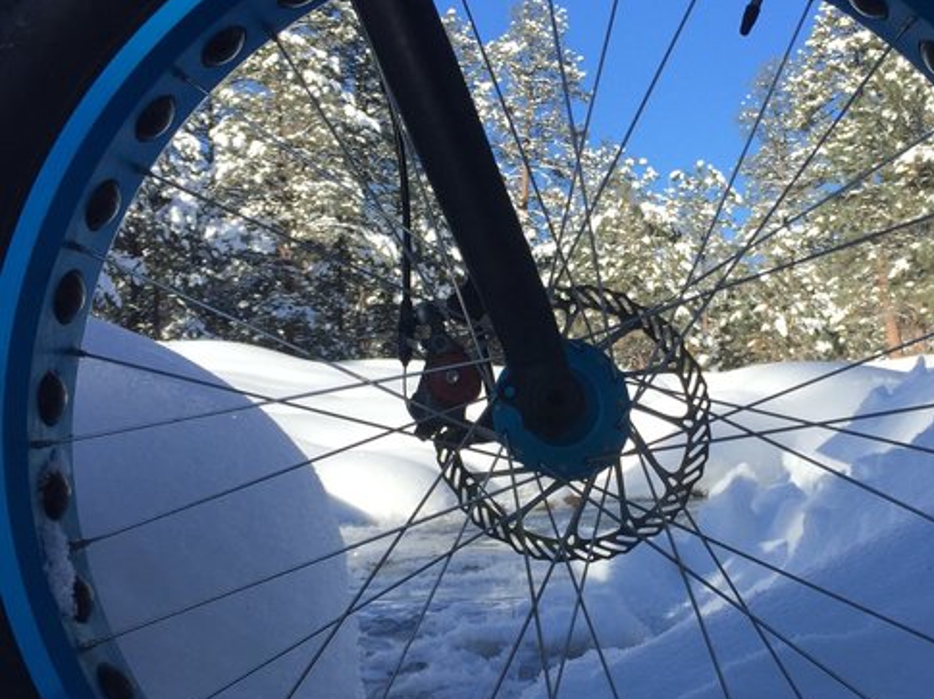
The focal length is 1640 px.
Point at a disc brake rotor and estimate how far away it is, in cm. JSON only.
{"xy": [617, 482], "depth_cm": 88.0}
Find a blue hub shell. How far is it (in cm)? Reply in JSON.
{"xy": [584, 430], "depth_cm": 80.2}
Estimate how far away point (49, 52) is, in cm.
73.1
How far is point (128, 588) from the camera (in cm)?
88.2
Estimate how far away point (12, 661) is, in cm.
72.6
